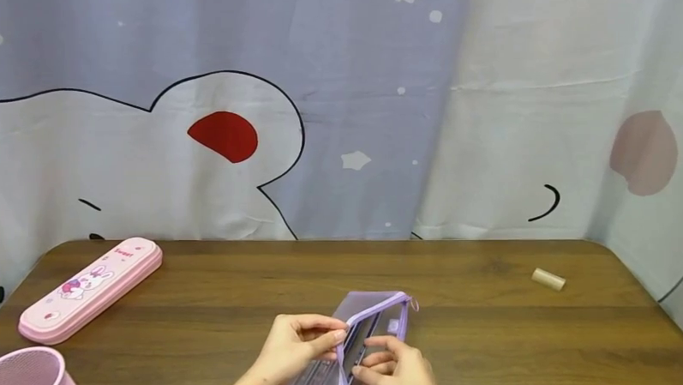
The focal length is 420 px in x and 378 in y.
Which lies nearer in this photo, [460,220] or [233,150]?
[233,150]

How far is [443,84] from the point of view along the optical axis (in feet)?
2.008

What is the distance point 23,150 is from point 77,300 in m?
0.262

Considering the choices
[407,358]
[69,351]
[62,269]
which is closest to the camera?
[407,358]

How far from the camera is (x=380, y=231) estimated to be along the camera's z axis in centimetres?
78.1

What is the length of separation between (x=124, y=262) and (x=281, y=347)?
1.170 ft

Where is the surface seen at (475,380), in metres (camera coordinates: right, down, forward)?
(0.171, 0.268, 0.540)

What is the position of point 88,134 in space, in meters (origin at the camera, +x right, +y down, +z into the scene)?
(-0.389, -0.098, 0.631)

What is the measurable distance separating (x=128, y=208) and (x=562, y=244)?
78.4 centimetres

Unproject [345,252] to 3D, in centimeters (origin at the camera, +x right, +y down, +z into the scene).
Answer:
(0.6, 12.3, 77.2)

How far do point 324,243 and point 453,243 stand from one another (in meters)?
0.241

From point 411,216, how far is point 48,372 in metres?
0.576

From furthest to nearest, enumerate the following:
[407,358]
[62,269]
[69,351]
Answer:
1. [62,269]
2. [69,351]
3. [407,358]

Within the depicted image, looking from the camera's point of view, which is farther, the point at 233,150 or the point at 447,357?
the point at 233,150

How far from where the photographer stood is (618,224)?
0.771m

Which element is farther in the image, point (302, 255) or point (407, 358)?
point (302, 255)

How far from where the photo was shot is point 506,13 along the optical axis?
561 mm

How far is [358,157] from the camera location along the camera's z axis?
2.237ft

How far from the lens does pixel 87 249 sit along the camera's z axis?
743mm

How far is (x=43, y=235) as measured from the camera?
71.7 centimetres

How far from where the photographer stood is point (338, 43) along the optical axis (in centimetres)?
56.8

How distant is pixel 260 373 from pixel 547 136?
0.565 meters

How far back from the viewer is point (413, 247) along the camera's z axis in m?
0.788
